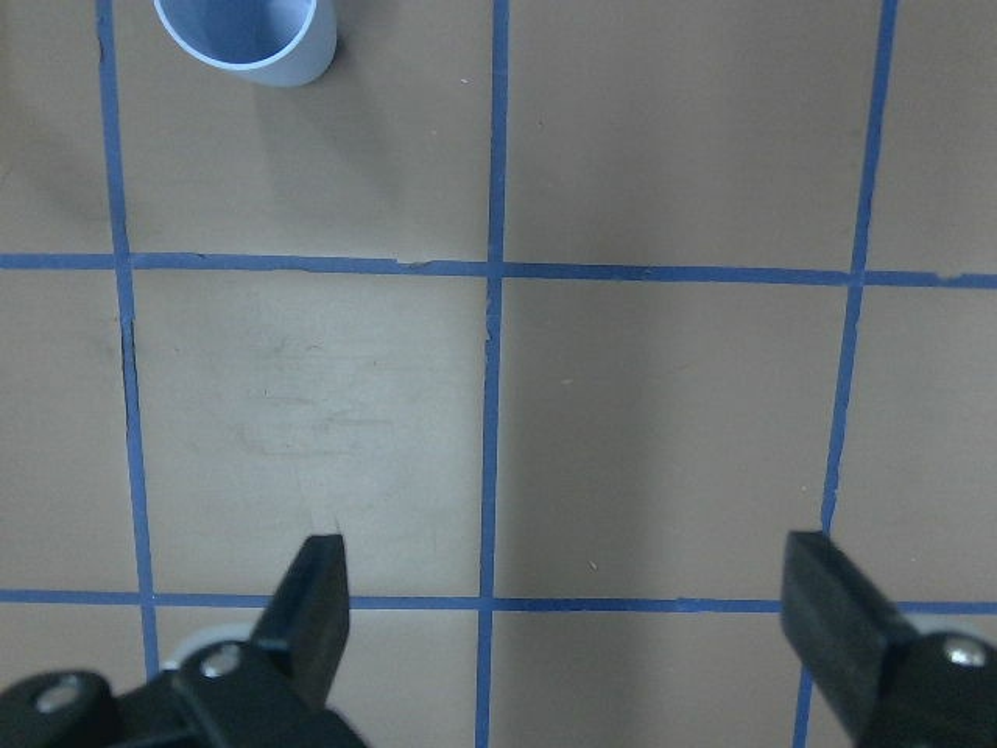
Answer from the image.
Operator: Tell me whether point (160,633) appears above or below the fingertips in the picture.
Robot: Below
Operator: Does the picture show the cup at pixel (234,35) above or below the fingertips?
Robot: Above
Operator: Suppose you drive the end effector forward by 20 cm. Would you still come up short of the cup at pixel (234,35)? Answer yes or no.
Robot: Yes
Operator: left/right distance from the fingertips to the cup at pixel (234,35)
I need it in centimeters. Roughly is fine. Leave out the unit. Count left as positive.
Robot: 18
